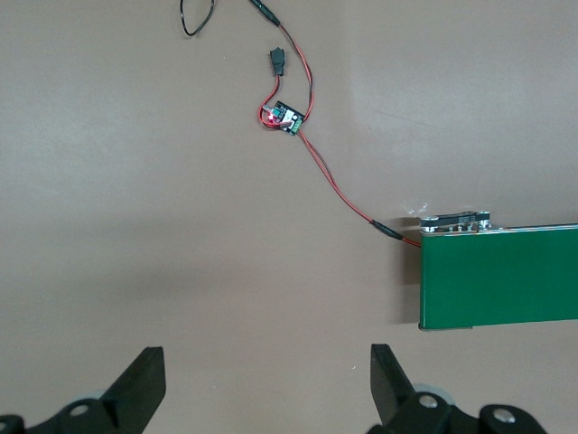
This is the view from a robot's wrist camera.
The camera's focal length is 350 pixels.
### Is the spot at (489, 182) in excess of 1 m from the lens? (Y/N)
N

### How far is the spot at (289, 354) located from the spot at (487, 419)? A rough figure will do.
0.56 m

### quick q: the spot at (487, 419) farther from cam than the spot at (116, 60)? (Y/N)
N

